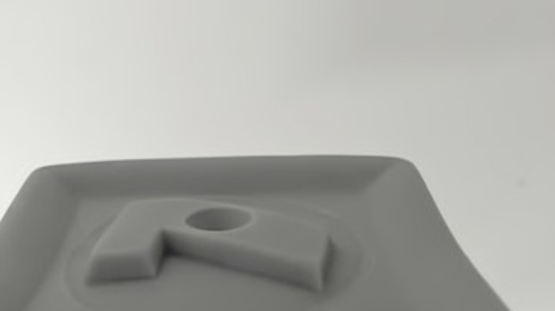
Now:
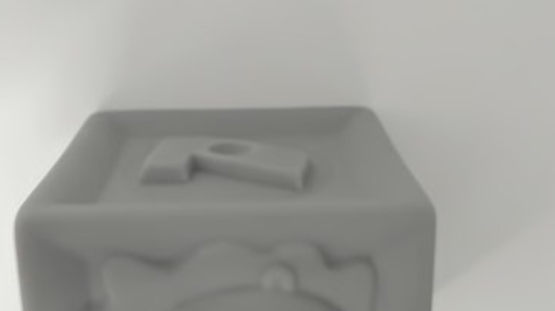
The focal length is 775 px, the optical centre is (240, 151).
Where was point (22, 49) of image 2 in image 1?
[73, 11]
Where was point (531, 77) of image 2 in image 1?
[456, 33]
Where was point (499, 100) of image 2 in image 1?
[432, 50]
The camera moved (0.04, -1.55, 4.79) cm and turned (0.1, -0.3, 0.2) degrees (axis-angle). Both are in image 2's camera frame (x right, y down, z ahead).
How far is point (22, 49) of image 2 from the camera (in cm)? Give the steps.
Match in image 1: (73, 11)
Lens distortion: small
With the camera's turn undone = (73, 11) rotated by (-0.1, 0.3, -0.2) degrees = (77, 13)
Shift in x = 77 - 22 = 55 px
Pixels from centre = 77 - 240 = -163 px
Depth = (focal length × move right - pixels from centre × move ahead) / shift = (775 × 0.04 - (-163) × 4.79) / 55 = (31 - (-780.77)) / 55 = 811.77 / 55 = 14.8 cm
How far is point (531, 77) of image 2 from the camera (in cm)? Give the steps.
Match in image 1: (456, 33)
Lens distortion: small
With the camera's turn undone = (456, 33) rotated by (-0.1, 0.3, -0.2) degrees = (460, 33)
Shift in x = 460 - 531 = -71 px
Pixels from centre = 460 - 240 = 220 px
Depth = (focal length × move right - pixels from centre × move ahead) / shift = (775 × 0.04 - 220 × 4.79) / (-71) = (31 - 1053.8) / (-71) = -1022.8 / (-71) = 14.4 cm
